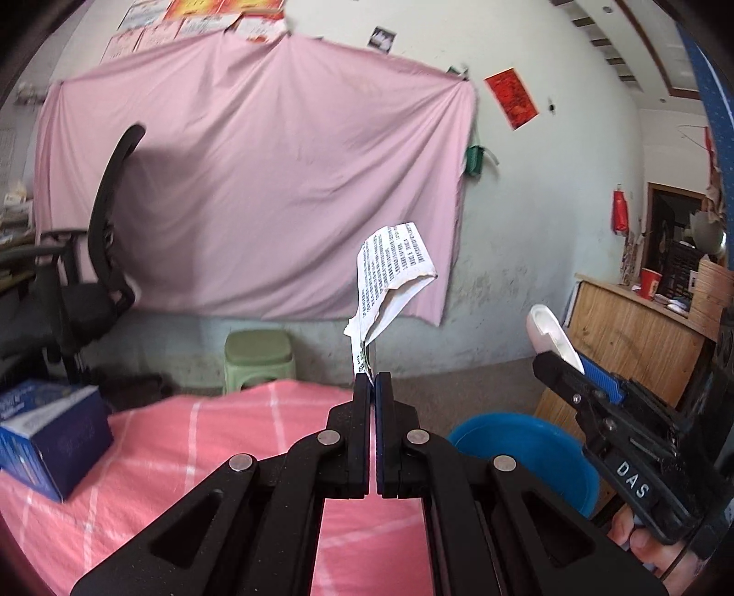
Q: dist the blue basin at column 528, row 454 to the point at column 265, row 361? Reply in plain English.
A: The distance of the blue basin at column 528, row 454 from the point at column 265, row 361 is about 72.7 centimetres.
Q: I want to know how far the point at column 532, row 444 is from the camera. Reply in plain English.
A: In this image, the depth of the point at column 532, row 444 is roughly 39.4 centimetres.
Q: Estimate how far the point at column 163, row 271 lies from the green stool at column 259, row 355 in the physical scene. Reply in plain English.
A: The real-world distance between the green stool at column 259, row 355 and the point at column 163, row 271 is approximately 46.6 centimetres.
Q: What's the range from the camera to the pink bed at column 230, row 440? Reply in plain English.
A: The camera sees the pink bed at column 230, row 440 at a depth of 24.9 centimetres.
Q: distance camera the point at column 151, row 437
Reply in plain English.
A: The camera sees the point at column 151, row 437 at a depth of 21.8 centimetres.
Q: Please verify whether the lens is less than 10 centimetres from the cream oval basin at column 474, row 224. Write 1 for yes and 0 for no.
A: No cream oval basin in view, so I can't say.
